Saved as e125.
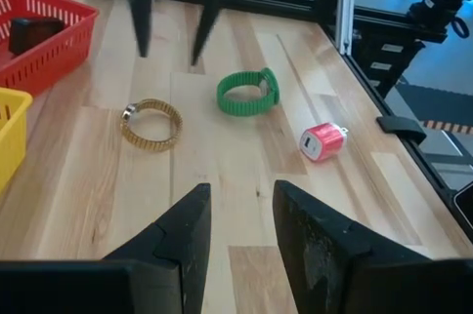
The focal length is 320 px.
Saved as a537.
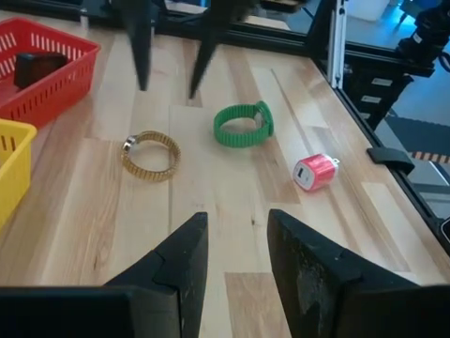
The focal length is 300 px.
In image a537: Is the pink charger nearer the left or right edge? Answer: right
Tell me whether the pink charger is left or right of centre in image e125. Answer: right
